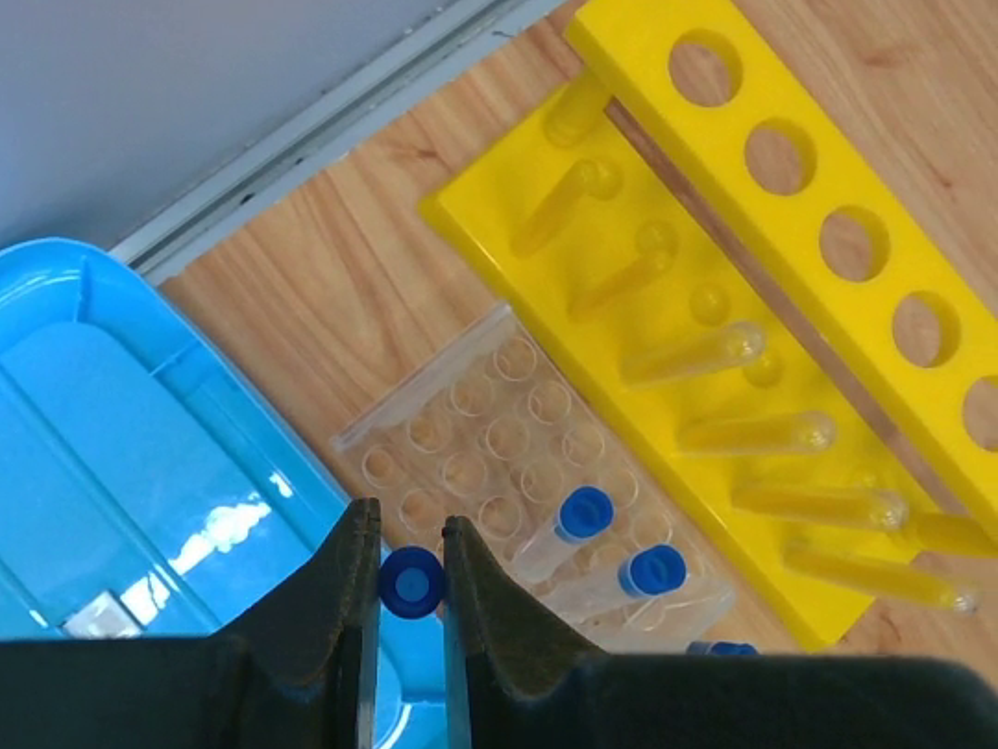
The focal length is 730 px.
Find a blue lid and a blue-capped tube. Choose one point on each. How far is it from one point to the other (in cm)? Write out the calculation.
Blue lid: at (95, 435), depth ~ 24.8 cm
Blue-capped tube: at (411, 581), depth ~ 12.6 cm
Difference in the image plane ~ 11.3 cm
Depth difference = 24.8 - 12.6 = 12.2 cm
Distance = sqrt(difference in the image plane**2 + depth difference**2) = sqrt(11.3**2 + 12.2**2) = 16.6 cm
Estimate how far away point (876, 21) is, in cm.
30.6
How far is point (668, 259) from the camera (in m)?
0.20
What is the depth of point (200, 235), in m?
0.31
